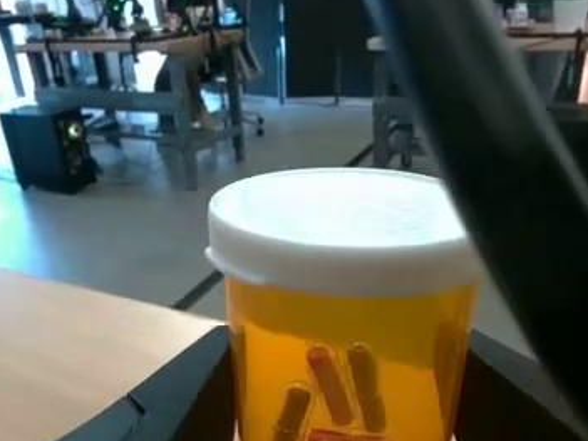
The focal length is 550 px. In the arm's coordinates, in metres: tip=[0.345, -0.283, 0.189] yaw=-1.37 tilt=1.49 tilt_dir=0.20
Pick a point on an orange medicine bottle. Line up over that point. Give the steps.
Orange medicine bottle: at (345, 381)
Going straight down, the gripper lands at: (354, 352)
Offset right in the picture ≈ -0.004 m
Offset up in the picture ≈ -0.029 m
Picture right, in the arm's axes = (cos(yaw), sin(yaw)) = (cos(-1.37), sin(-1.37)) = (0.199, -0.980)
Picture up, in the arm's axes = (-sin(yaw), cos(yaw)) = (0.980, 0.199)
Move = offset right × picture right + offset up × picture up = -0.004 × (0.199, -0.980) + (-0.029) × (0.980, 0.199) = (-0.029, -0.002) m
Target = tip + move = (0.345, -0.283) + (-0.029, -0.002) = (0.316, -0.285) m
Distance to move = √((-0.029)² + (-0.002)²) = 0.029 m
Already lined up (within 0.02 m)? 0.029 ≥ 0.02, so no
